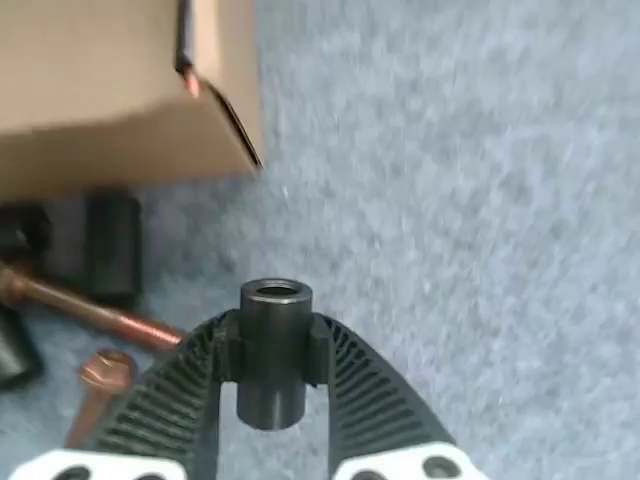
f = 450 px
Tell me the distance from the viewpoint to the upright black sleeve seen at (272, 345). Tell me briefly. The z-distance from the camera to the upright black sleeve seen at (272, 345) is 4.4in.
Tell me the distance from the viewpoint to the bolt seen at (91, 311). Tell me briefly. The z-distance from the camera to the bolt seen at (91, 311) is 6.4in.
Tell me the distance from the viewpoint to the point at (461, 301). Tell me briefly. The z-distance from the camera to the point at (461, 301) is 6.4in.
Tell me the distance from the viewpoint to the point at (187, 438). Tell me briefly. The z-distance from the camera to the point at (187, 438) is 3.2in.
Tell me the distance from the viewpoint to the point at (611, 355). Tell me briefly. The z-distance from the camera to the point at (611, 355) is 6.1in.
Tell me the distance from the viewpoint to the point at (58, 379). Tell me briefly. The z-distance from the camera to the point at (58, 379) is 6.7in.
